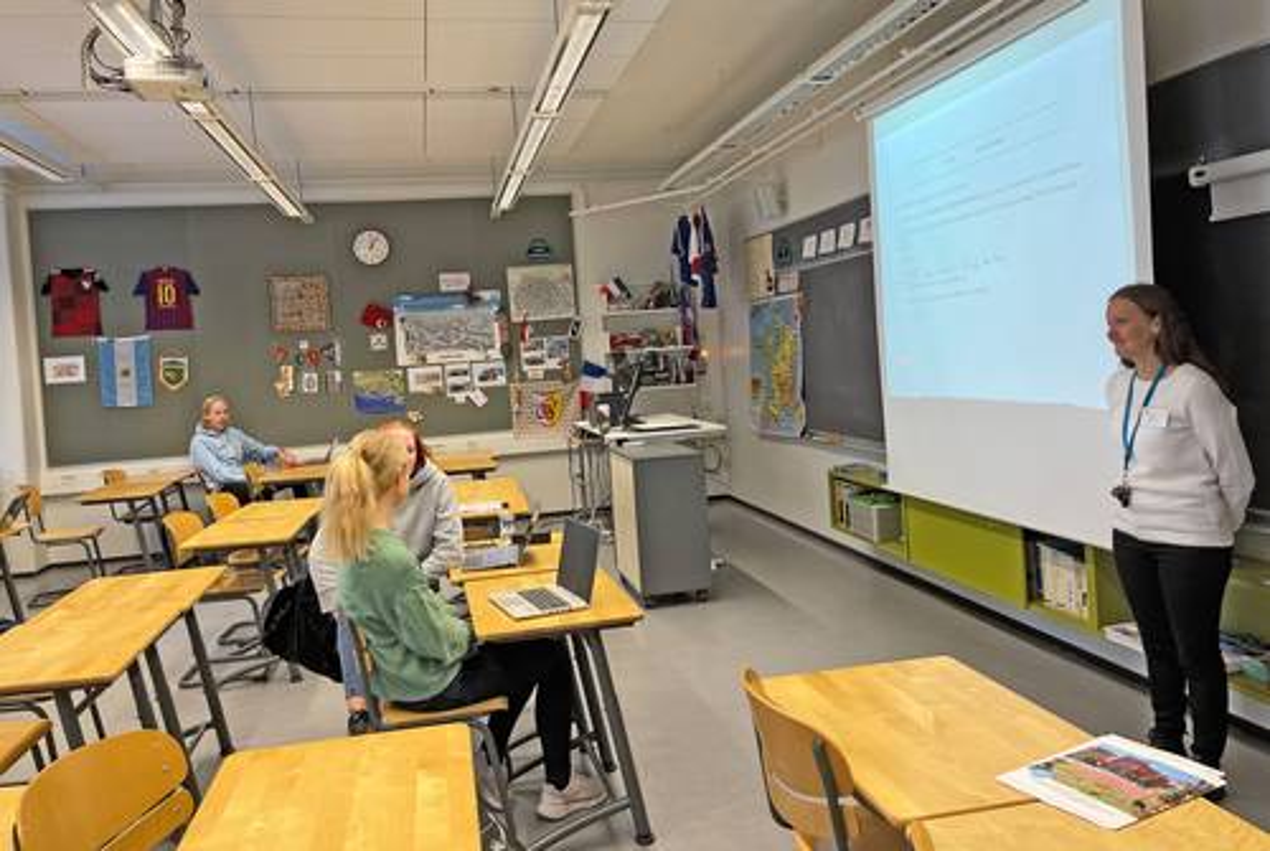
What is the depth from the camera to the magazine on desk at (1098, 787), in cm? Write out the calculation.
Edge pixels: (998, 777), (1225, 784)
Real size parallel to the image plane ≈ 37.3 cm
Size in the image = sqrt((1225 - 998)^2 + (784 - 777)^2) = 227 px
Focal length ≈ 960 px
Distance = focal length * real size / size in the image = 960 * 37.3 / 227 = 157.7 cm
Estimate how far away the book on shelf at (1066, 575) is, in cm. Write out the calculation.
Edge pixels: (1038, 541), (1087, 618)
Real size parallel to the image plane ≈ 37.5 cm
Size in the image = sqrt((1087 - 1038)^2 + (618 - 541)^2) = 91 px
Distance = focal length * real size / size in the image = 960 * 37.5 / 91 = 395.6 cm
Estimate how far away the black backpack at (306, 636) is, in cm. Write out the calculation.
Edge pixels: (309, 576), (309, 671)
Real size parallel to the image plane ≈ 31.3 cm
Size in the image = 671 - 576 = 95 px
Distance = focal length * real size / size in the image = 960 * 31.3 / 95 = 316.3 cm
